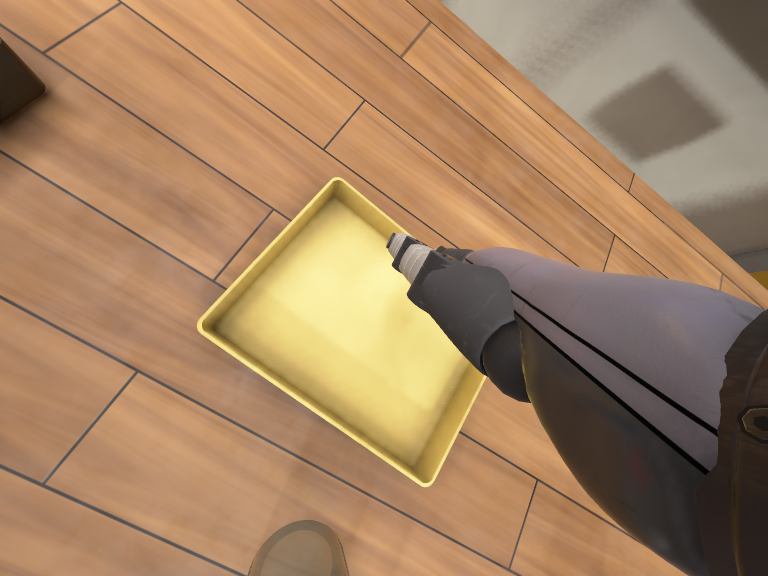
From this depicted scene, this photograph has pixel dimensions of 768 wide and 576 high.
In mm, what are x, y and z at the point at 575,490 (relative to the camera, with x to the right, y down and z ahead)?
(245, 259, 368)

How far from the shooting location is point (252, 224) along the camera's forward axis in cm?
31.1

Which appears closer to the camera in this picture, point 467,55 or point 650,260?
point 467,55

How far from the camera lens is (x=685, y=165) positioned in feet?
5.482

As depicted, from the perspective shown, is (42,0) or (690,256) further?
(690,256)

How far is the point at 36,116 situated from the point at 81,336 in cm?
21.5

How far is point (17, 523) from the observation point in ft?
0.720

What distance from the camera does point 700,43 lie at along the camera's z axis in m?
1.270

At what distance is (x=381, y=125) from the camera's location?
0.384 metres

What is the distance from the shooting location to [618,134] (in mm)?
1710

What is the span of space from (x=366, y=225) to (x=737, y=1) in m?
1.938

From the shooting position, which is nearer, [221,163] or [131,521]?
[131,521]

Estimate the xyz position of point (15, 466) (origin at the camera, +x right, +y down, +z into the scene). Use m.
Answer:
(-0.288, 0.140, 0.225)

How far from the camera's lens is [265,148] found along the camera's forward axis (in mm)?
331

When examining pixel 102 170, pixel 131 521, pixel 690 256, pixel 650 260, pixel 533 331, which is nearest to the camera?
pixel 533 331

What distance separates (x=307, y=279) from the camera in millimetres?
314

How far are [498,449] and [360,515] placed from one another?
0.175 meters

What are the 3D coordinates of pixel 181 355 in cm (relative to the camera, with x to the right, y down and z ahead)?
(-19.1, 6.4, 27.0)

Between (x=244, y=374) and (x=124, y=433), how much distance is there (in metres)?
0.102

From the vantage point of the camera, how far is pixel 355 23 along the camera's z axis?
0.403 metres

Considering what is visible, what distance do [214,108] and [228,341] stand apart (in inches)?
10.26

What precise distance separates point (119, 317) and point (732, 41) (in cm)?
224.7

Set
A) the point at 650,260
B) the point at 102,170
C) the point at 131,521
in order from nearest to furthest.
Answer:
the point at 131,521 < the point at 102,170 < the point at 650,260
